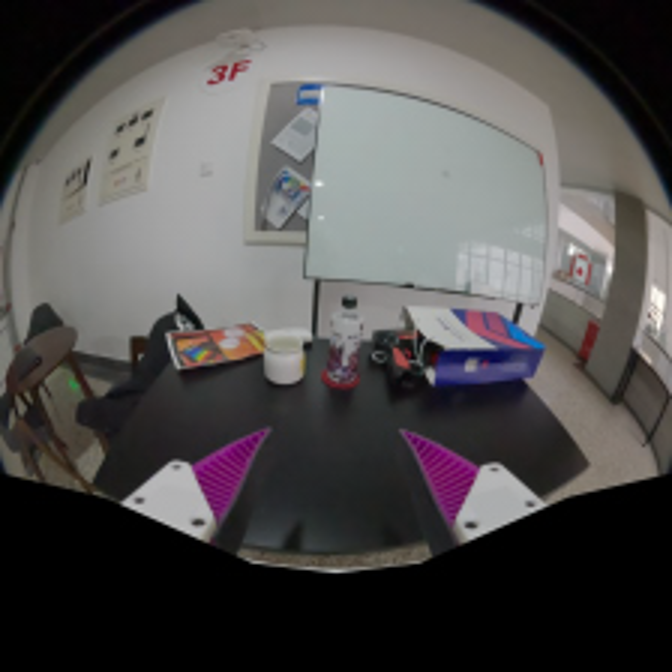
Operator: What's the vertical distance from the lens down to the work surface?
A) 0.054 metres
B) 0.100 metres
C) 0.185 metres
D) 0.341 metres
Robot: D
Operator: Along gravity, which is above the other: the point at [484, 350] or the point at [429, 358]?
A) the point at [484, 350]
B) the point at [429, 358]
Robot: A
